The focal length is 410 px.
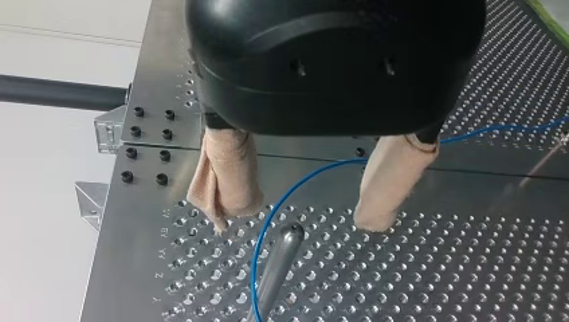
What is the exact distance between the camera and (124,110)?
0.45 meters

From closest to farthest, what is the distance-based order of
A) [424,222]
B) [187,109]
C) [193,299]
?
[193,299], [424,222], [187,109]

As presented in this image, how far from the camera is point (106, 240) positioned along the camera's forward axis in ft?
1.07

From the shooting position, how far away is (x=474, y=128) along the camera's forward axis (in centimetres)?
55.7

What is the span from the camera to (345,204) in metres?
0.41

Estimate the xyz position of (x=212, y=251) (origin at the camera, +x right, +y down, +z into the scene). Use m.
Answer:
(-0.064, 0.066, 0.343)

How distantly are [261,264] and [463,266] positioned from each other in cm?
19.7

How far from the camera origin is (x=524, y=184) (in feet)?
1.64

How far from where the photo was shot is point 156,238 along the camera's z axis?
338 mm

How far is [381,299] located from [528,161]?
0.32 metres

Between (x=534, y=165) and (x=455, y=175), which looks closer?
(x=455, y=175)

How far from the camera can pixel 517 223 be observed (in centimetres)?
44.9

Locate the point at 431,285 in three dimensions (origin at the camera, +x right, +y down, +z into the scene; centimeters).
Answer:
(12.9, 10.1, 37.0)

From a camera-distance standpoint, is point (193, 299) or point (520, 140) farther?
point (520, 140)

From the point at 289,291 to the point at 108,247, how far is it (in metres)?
0.15

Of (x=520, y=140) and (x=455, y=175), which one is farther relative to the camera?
(x=520, y=140)

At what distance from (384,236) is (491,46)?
21.10 inches

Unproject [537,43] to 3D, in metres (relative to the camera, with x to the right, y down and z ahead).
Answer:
(0.490, -0.257, 0.806)

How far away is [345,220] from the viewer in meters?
0.40

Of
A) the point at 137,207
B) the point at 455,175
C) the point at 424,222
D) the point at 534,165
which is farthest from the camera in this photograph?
the point at 534,165

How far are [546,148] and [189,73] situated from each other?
0.49m

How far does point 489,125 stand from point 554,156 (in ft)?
0.31

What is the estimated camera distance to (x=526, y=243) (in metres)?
0.43
